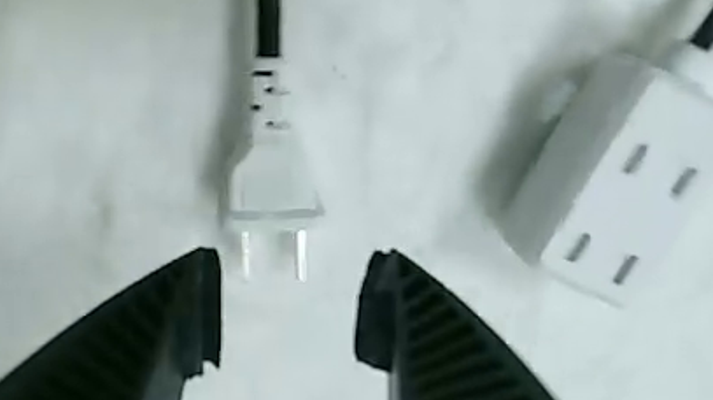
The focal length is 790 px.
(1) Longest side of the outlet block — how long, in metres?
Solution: 0.045 m.
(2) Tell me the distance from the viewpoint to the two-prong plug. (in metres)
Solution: 0.177 m.
